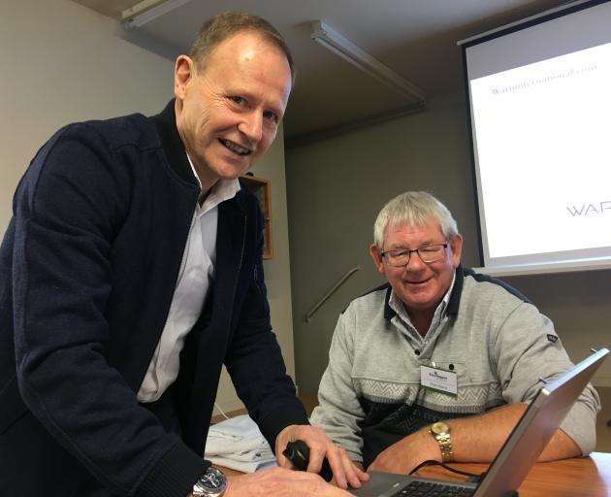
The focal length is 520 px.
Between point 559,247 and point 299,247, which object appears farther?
point 299,247

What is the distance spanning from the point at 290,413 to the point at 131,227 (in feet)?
1.57

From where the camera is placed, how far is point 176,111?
101cm

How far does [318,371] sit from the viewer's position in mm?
4652

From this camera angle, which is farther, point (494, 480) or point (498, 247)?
point (498, 247)

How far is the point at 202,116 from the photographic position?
36.9 inches

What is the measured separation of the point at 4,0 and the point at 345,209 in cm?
299

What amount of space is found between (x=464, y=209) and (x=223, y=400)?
2.29 m

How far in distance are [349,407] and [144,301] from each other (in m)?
0.81

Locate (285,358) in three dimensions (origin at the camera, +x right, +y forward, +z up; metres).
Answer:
(-0.15, 3.87, -0.82)

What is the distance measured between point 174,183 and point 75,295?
0.99 ft

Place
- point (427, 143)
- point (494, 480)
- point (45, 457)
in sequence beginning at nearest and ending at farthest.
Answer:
point (494, 480), point (45, 457), point (427, 143)

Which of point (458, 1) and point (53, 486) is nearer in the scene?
point (53, 486)

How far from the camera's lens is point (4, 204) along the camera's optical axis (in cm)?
246

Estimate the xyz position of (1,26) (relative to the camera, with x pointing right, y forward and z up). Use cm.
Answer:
(-147, 250, 107)

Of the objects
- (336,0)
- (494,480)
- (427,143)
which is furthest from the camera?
(427,143)

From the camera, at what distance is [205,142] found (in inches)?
37.5

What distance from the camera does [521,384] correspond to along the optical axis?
1223mm

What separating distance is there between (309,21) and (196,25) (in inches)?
26.9

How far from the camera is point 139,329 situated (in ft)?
2.82

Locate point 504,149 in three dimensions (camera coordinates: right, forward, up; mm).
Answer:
(1212, 3146, 604)

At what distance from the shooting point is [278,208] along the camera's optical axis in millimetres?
3992

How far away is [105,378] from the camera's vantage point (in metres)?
0.65
